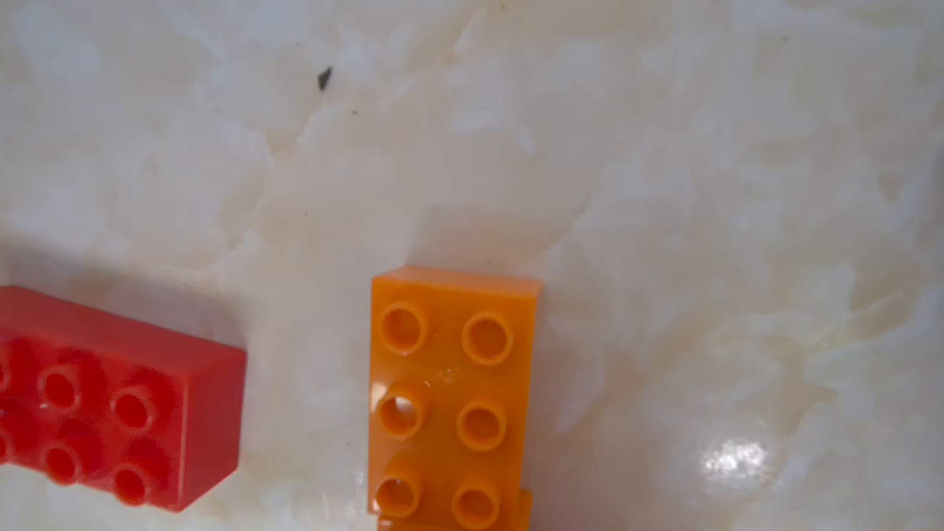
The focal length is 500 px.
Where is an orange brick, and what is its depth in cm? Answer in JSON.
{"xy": [454, 325], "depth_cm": 9.1}
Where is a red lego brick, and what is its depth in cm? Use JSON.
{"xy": [81, 393], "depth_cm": 10.3}
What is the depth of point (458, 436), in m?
0.10
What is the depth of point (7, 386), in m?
0.10
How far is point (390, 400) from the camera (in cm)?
9.3
